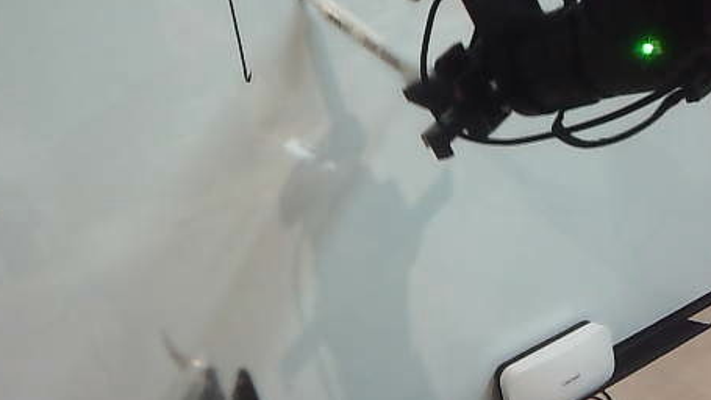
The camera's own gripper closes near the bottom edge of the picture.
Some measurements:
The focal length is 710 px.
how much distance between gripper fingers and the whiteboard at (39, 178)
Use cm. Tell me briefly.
Estimated at 44.2 cm.
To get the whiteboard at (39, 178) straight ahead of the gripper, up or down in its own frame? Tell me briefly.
Move down.
